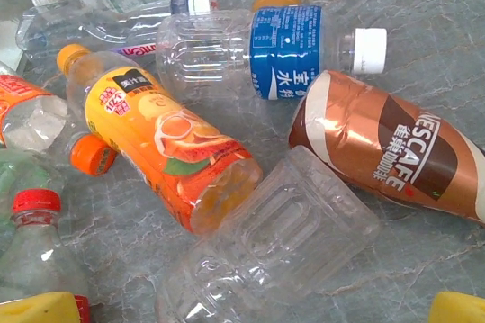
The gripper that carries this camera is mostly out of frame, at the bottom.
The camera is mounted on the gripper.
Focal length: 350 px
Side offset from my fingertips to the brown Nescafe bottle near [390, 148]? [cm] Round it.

Something like 7 centimeters right.

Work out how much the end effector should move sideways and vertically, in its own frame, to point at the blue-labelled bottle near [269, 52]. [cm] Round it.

Shift 1 centimeter right and 4 centimeters up.

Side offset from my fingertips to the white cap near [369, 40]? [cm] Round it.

Something like 8 centimeters right.

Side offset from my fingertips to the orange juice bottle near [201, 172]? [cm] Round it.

Something like 3 centimeters left.

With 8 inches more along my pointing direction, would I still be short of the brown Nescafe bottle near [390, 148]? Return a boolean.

False

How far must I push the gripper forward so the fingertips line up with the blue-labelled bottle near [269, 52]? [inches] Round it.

Roughly 7 inches.

